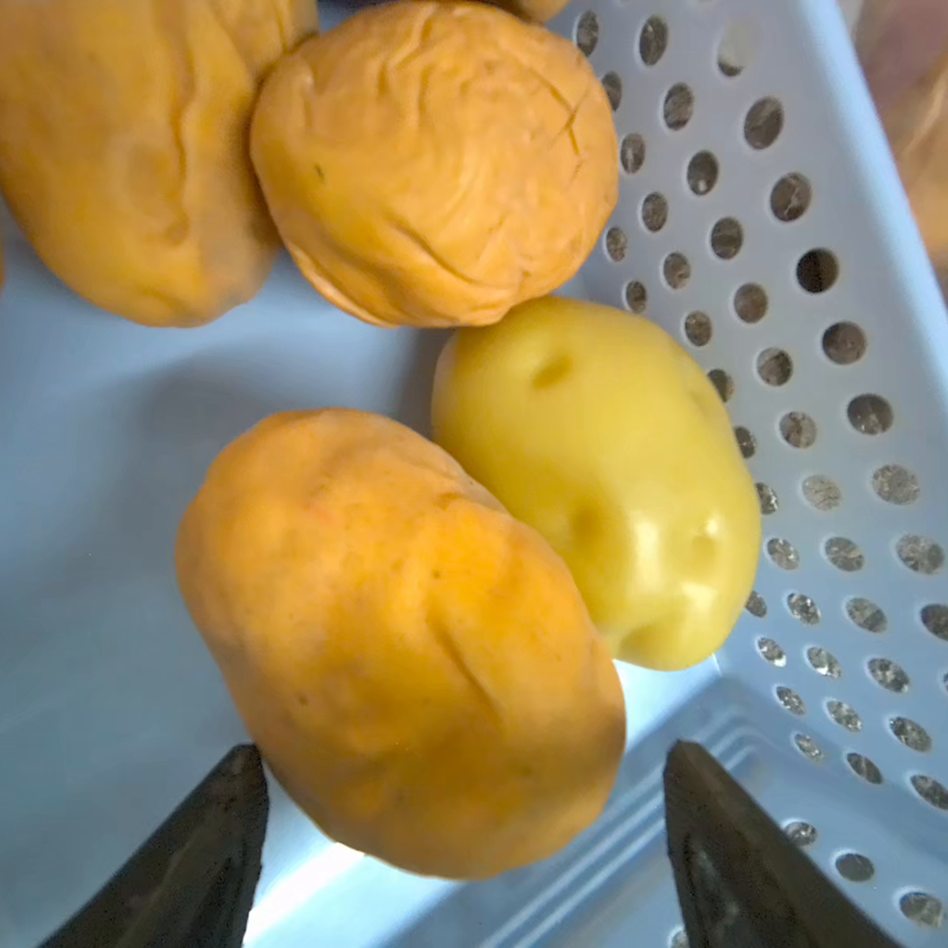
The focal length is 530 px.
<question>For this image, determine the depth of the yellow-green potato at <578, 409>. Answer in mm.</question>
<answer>107</answer>
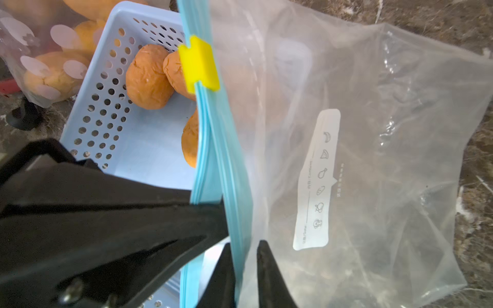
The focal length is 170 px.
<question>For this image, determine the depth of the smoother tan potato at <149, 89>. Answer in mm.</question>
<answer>236</answer>
